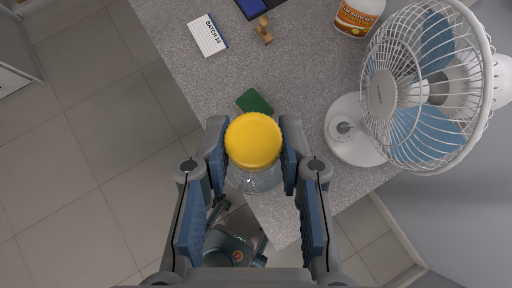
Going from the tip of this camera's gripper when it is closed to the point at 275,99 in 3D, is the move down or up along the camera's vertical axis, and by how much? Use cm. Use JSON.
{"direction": "up", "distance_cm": 12.6}

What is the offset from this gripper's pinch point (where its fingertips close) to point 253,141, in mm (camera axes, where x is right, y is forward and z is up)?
(0, -16, 2)

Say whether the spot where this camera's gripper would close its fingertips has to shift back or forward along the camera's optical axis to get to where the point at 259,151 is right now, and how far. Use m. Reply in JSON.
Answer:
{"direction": "back", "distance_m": 0.017}

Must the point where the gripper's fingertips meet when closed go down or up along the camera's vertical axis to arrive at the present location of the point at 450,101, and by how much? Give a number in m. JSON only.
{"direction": "up", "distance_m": 0.065}

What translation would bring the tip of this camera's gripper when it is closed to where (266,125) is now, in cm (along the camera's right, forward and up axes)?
(0.7, -1.5, 1.0)

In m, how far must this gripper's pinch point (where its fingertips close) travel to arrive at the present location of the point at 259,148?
0.018

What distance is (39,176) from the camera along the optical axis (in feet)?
5.106

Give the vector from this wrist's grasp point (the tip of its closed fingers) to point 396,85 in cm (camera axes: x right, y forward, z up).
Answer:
(20.5, 20.1, 8.5)

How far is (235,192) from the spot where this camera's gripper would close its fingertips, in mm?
1413

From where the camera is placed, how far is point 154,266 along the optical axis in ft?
4.726

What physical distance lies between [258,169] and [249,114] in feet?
0.096

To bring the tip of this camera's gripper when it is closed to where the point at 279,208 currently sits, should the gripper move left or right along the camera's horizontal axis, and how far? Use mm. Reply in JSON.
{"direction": "right", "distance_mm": 62}

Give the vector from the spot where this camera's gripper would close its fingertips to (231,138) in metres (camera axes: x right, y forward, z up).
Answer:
(-0.012, -0.016, 0.003)

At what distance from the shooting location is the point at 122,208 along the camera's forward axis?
1507 mm

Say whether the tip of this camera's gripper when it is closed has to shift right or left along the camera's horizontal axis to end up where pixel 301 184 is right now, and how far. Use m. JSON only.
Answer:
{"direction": "right", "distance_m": 0.021}

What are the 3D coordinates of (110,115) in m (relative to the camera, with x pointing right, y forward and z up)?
(-1.013, 1.621, 0.198)

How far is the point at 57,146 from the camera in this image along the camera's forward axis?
159.0 cm

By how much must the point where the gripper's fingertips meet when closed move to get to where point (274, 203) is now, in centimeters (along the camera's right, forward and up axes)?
(4.9, 47.1, -15.5)

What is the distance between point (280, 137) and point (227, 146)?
0.091ft
